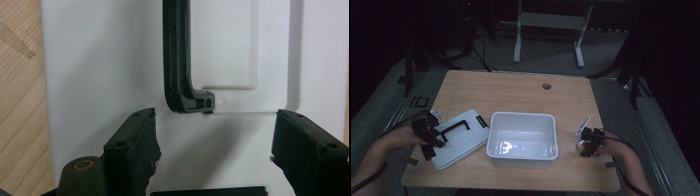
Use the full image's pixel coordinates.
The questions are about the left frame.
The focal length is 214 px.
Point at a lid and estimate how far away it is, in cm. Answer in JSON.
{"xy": [110, 63], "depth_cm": 11.9}
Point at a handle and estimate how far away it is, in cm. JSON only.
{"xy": [179, 59], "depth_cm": 7.9}
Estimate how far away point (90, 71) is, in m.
0.12
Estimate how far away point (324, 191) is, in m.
0.07
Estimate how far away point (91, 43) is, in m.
0.12
